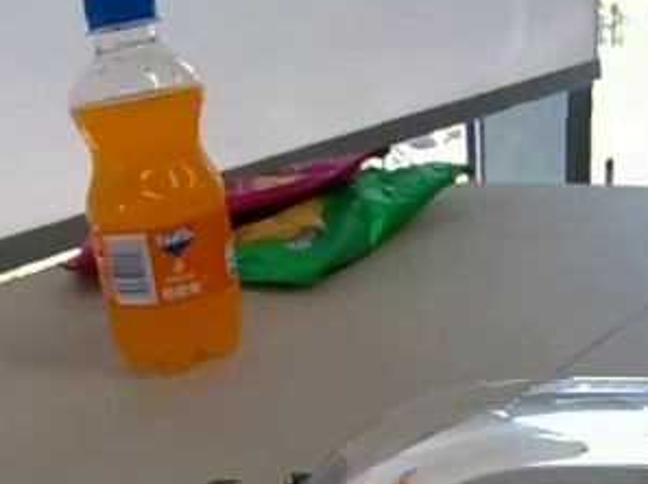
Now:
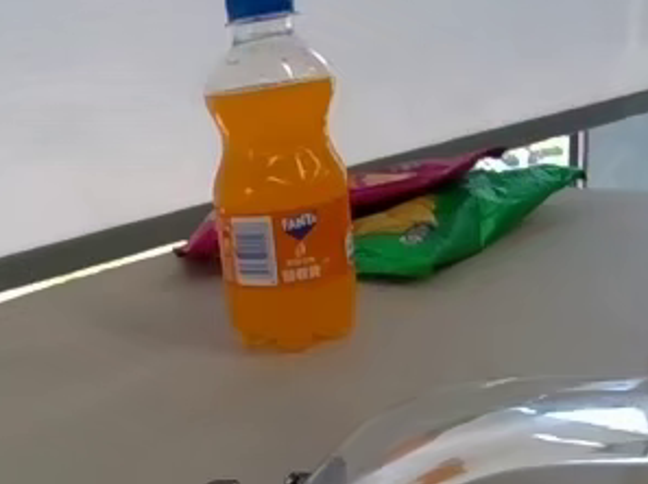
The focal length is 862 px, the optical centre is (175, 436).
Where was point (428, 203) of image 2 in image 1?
[316, 207]
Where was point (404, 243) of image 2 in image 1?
[293, 248]
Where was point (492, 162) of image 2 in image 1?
[376, 161]
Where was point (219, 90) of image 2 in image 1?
[85, 103]
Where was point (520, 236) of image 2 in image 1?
[409, 236]
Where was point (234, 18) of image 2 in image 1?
[94, 27]
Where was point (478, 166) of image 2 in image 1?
[365, 166]
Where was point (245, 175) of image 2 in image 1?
[117, 191]
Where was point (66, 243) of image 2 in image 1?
out of view
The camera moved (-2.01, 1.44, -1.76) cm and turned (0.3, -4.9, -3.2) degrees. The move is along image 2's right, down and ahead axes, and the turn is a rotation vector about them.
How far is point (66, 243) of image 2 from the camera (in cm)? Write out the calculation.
Same point in image 1: out of view, so can't triangulate
Depth by eye ≈ 78.9 cm
